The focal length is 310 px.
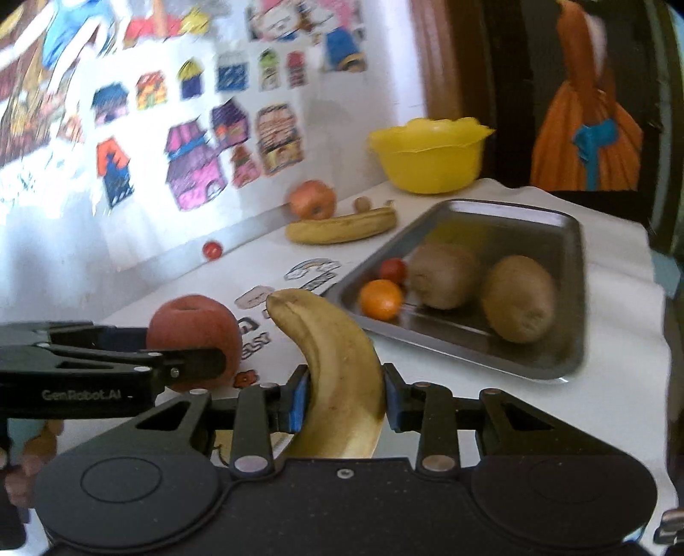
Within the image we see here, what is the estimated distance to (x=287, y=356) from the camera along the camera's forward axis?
23.1cm

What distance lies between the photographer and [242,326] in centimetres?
27.0

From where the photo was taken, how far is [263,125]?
1.310 ft

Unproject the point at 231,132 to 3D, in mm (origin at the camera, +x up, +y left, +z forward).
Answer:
(214, 150, 364)

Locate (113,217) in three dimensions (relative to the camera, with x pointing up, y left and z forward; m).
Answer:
(0.088, 0.266, 0.290)

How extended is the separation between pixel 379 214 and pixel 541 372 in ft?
0.900

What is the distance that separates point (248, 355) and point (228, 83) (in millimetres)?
351

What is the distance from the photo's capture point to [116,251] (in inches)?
11.78

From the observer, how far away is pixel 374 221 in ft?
1.240

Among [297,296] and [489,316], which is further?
[489,316]

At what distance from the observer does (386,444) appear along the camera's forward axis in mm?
157

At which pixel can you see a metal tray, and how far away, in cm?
[569, 265], 26.1 cm

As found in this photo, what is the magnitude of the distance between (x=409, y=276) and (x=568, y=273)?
0.537ft

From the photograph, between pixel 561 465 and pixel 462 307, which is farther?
pixel 462 307

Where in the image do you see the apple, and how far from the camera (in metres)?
(193, 332), 0.173 metres

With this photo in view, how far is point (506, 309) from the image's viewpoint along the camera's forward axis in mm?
186

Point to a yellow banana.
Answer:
[338,368]

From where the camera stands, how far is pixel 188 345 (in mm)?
169

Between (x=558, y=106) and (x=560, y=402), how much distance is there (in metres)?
0.892

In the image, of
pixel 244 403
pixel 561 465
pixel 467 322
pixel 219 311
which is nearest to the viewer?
pixel 561 465

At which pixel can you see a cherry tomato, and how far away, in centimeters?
[393,270], 28.1 centimeters
